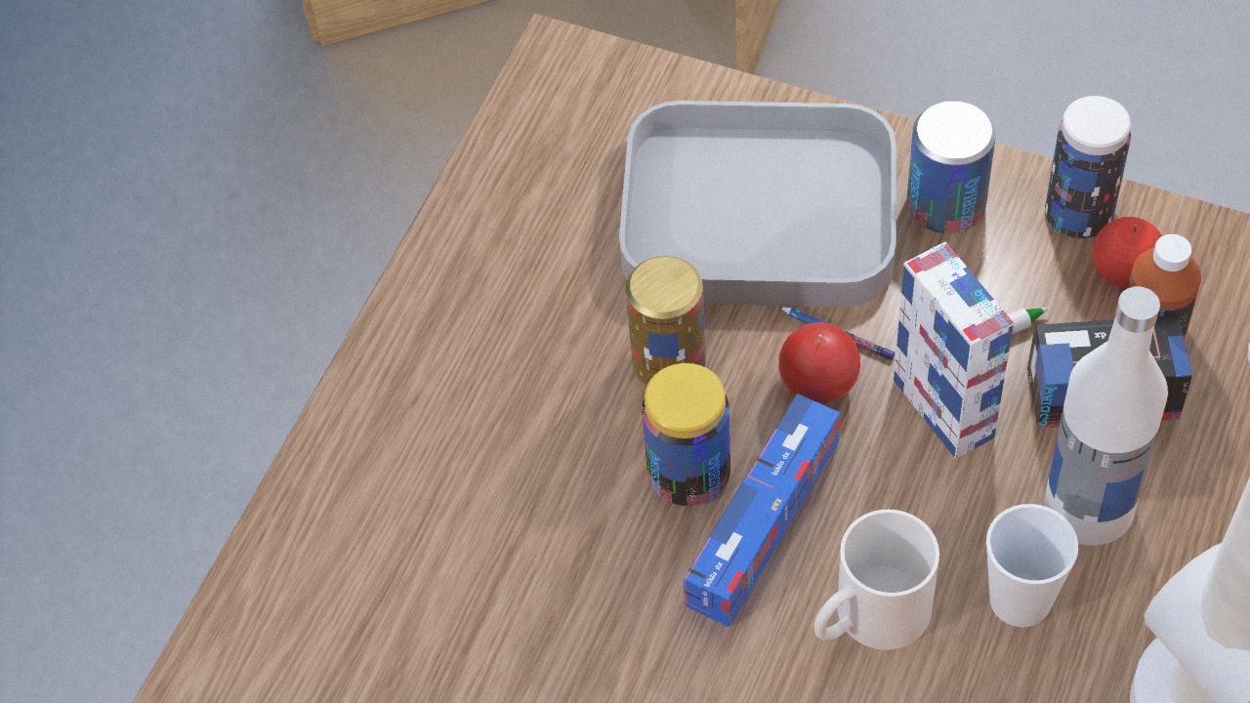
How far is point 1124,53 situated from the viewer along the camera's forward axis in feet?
10.497

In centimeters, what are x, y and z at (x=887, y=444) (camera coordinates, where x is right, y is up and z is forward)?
(22.9, -8.1, 190.2)

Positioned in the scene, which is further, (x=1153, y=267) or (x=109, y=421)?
(x=109, y=421)

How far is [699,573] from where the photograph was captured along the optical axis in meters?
1.785

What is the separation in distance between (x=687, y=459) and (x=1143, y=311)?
0.405 metres

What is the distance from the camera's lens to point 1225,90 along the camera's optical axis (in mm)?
3151

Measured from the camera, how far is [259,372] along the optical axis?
2.966 m

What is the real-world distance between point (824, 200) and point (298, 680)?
664 millimetres

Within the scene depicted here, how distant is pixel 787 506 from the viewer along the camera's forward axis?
1827mm

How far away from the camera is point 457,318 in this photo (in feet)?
6.567

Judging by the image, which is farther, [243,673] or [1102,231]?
[1102,231]

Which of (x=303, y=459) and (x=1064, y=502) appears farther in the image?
(x=303, y=459)

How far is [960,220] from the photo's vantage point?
6.578 feet

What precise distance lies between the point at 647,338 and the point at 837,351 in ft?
0.539

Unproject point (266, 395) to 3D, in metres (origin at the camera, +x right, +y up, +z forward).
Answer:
(-0.484, -0.060, 2.944)

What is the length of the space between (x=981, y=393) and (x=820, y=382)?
0.143 metres

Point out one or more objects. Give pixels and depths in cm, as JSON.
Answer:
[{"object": "can", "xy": [665, 315], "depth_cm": 184.5}, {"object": "jar", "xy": [1088, 166], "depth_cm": 192.1}]

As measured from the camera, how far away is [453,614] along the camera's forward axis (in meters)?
1.832
